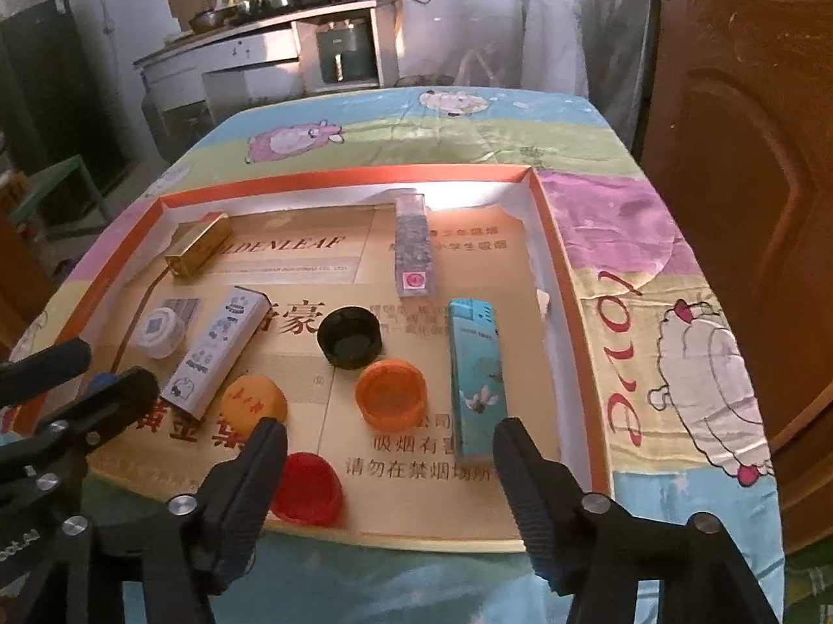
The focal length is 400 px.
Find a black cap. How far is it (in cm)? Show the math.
Pixel: (349, 338)
Edge pixels: (318, 343), (381, 334)
Apparent size = √((381 − 318)² + (343 − 334)²) = 64 px
Real size ≈ 3.0 cm
Distance from the camera = focal length × real size ÷ apparent size = 400 × 3.0 ÷ 64 = 18.8 cm
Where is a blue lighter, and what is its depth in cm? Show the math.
Pixel: (477, 378)
Edge pixels: (451, 382), (503, 381)
Apparent size = √((503 − 451)² + (382 − 381)²) = 52 px
Real size ≈ 2.2 cm
Distance from the camera = focal length × real size ÷ apparent size = 400 × 2.2 ÷ 52 = 16.9 cm
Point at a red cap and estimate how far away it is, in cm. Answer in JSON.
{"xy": [307, 489], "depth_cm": 14.3}
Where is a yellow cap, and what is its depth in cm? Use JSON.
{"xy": [254, 405], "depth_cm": 16.9}
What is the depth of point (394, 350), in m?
0.194
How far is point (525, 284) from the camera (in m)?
0.213
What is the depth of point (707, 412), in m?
0.150
